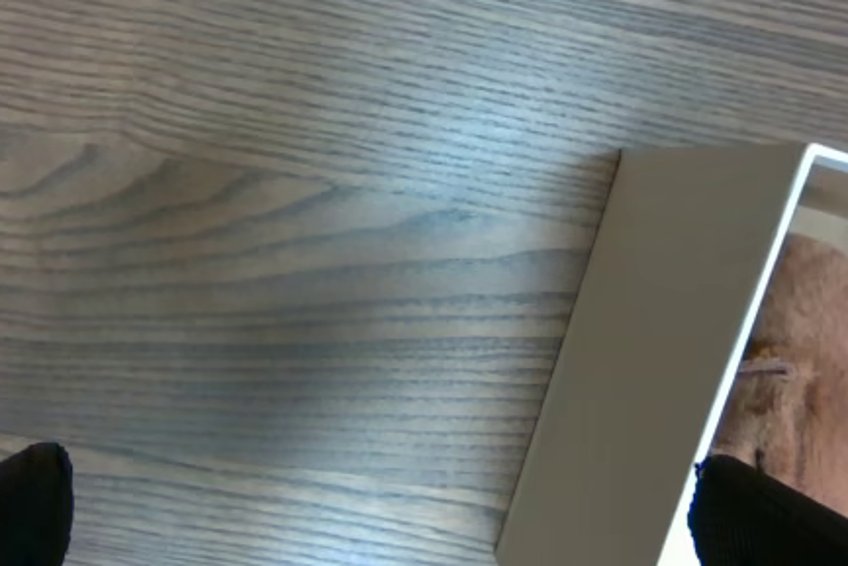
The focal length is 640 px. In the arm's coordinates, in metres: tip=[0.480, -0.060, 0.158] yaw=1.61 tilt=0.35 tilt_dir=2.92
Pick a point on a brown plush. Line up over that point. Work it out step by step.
Brown plush: pixel (829, 404)
Spot straight below the gripper: (345, 286)
Gap right in the image: about 0.127 m
Gap up in the image: about -0.015 m
Image right, in the arm's axes = (cos(yaw), sin(yaw)) = (cos(1.61), sin(1.61)) = (-0.039, 0.999)
Image up, in the arm's axes = (-sin(yaw), cos(yaw)) = (-0.999, -0.039)
Move = gap right * image right + gap up * image up = 0.127 * (-0.039, 0.999) + (-0.015) * (-0.999, -0.039) = (0.010, 0.127) m
New position = tip + move = (0.480, -0.060) + (0.010, 0.127) = (0.490, 0.067) m
Length of the move = sqrt(0.010^2 + 0.127^2) = 0.127 m
Lined up to begin with (within 0.02 m)? 0.127 >= 0.02, so no
